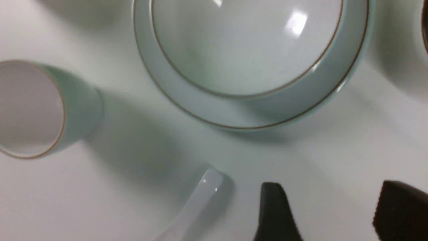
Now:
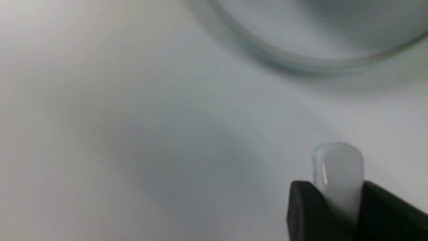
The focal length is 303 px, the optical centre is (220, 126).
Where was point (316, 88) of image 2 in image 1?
[232, 142]
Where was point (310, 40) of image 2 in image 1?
[223, 114]
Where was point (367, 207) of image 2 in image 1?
on the gripper
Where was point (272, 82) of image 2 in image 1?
[202, 135]
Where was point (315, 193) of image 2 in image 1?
on the gripper
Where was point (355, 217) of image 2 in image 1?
on the gripper
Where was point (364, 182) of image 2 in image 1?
on the gripper
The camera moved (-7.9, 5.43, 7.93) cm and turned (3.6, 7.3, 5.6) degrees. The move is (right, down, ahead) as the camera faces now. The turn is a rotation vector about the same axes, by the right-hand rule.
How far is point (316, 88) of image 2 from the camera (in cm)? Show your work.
Match in image 1: (232, 142)
Lens distortion: small
Without the rotation = (232, 142) rotated by (-3.6, -7.3, -5.6) degrees = (196, 162)
Parallax in x = 196 - 316 = -120 px
Pixels from centre = 196 - 220 = -24 px
Depth = (focal length * move right - pixels from centre * move ahead) / parallax = (303 * (-7.9) - (-24) * 7.93) / (-120) = (-2393.7 - (-190.32)) / (-120) = -2203.38 / (-120) = 18.4 cm
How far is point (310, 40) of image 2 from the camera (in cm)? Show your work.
Match in image 1: (223, 114)
Lens distortion: small
Without the rotation = (223, 114) rotated by (-3.6, -7.3, -5.6) degrees = (184, 135)
Parallax in x = 184 - 310 = -126 px
Pixels from centre = 184 - 220 = -36 px
Depth = (focal length * move right - pixels from centre * move ahead) / parallax = (303 * (-7.9) - (-36) * 7.93) / (-126) = (-2393.7 - (-285.48)) / (-126) = -2108.22 / (-126) = 16.7 cm
